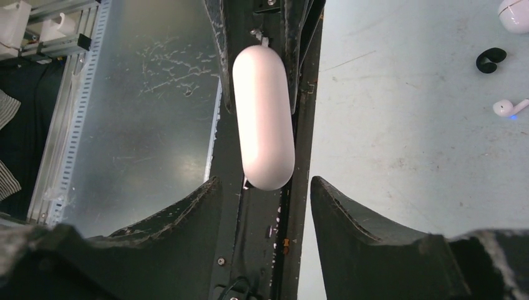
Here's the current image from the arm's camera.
xyz of the stray white earbud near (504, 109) relative to the camera, in inches, axes x right, y down, z forward.
(9.5, -1.7, 10.7)

Find the displacement vector from the gripper fingertips to the black curled ear hook, in inches, with components along the camera axes, x right, y down, z forward.
(9.7, -4.7, 5.3)

